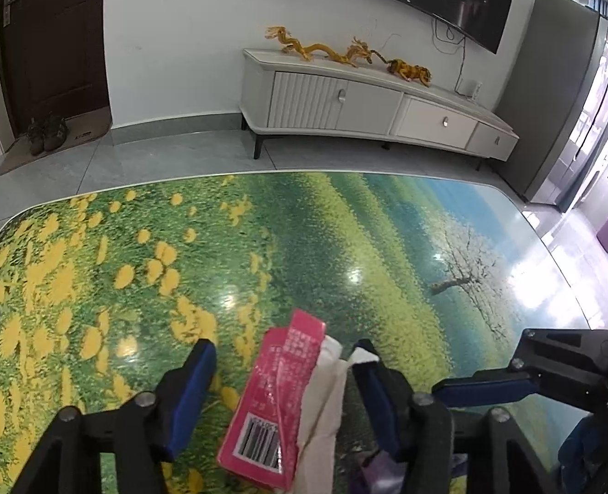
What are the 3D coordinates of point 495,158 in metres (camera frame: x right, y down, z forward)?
(1.338, -0.644, 1.562)

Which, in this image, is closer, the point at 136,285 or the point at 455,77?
the point at 136,285

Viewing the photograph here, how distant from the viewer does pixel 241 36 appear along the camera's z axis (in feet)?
2.954

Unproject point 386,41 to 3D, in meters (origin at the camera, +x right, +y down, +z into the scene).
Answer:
(0.420, -1.020, 1.076)

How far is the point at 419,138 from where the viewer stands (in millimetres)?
1276

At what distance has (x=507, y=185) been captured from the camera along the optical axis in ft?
5.454

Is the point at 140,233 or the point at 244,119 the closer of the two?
the point at 140,233

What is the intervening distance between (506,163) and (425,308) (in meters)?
2.165

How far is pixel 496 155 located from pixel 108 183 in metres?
2.203

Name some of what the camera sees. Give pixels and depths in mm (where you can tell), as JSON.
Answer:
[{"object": "dark brown door", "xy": [55, 39]}, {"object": "pale tree", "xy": [466, 274], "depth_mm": 192}, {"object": "white low cabinet", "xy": [358, 103], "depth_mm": 1022}]

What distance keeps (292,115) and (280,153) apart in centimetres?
20.2

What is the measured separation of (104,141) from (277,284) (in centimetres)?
141.2

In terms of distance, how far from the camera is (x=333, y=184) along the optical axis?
0.743 feet

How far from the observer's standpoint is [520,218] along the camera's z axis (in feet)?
0.945

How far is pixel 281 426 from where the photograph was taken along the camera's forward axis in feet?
0.262

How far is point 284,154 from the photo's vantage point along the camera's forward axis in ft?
3.760

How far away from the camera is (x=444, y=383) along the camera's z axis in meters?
0.111

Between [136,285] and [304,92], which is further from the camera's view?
[304,92]
